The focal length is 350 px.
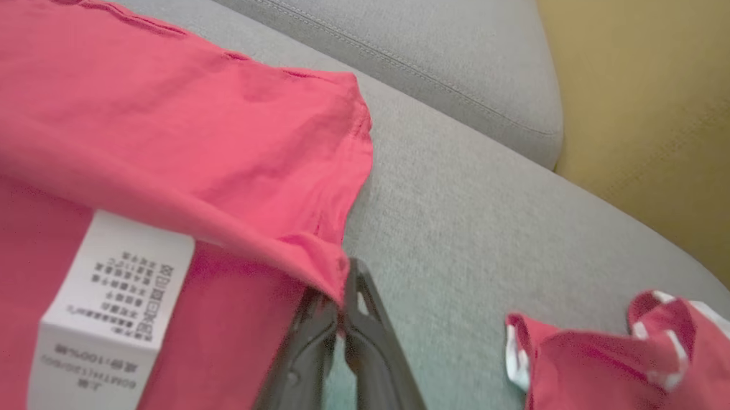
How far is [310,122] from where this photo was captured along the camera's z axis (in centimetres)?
19.4

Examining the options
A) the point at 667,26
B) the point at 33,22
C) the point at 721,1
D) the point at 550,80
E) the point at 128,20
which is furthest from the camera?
the point at 550,80

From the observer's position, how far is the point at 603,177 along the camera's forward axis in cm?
45.6

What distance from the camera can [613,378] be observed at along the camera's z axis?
14.9cm

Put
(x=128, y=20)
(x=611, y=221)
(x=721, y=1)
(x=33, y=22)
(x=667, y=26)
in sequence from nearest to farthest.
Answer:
(x=33, y=22), (x=128, y=20), (x=611, y=221), (x=721, y=1), (x=667, y=26)

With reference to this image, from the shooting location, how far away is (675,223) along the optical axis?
42.6cm

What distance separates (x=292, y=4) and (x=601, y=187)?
429mm

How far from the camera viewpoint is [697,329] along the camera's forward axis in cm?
14.6

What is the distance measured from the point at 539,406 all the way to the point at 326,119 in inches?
6.71

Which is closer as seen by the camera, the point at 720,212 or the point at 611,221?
the point at 611,221

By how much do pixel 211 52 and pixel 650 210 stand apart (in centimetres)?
48.3

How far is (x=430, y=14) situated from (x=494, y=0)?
246 millimetres

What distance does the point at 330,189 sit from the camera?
0.17m

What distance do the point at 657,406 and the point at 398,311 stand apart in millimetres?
113

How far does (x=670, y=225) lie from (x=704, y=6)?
242 millimetres

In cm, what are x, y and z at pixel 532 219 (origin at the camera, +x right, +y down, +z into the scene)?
(11.1, 1.0, 24.6)

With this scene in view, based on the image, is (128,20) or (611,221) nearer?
(128,20)

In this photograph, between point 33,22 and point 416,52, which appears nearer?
point 33,22

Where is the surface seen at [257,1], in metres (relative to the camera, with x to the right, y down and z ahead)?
(-0.124, -0.234, 0.423)

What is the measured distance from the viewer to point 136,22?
0.21 m

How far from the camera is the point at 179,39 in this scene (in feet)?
0.69

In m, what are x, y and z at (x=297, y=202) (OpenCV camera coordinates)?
(-0.030, -0.001, 0.157)

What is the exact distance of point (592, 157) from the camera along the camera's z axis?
1.568 ft
